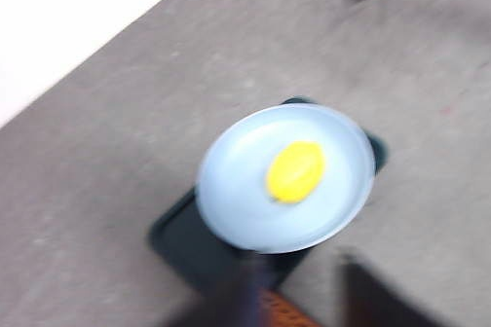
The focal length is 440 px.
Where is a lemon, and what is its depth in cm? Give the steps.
Position in the image: (295, 171)
Opposite edges: (271, 195), (320, 147)
Apparent size = √((320 - 271)² + (195 - 147)²) = 69 px
Actual size ≈ 7.9 cm
Depth = focal length · actual size / apparent size = 440 · 7.9 / 69 = 50.4 cm
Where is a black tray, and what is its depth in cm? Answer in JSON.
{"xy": [202, 259], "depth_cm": 49.0}
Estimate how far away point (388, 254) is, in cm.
46.0
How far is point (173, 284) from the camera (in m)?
0.48
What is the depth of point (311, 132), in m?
0.55
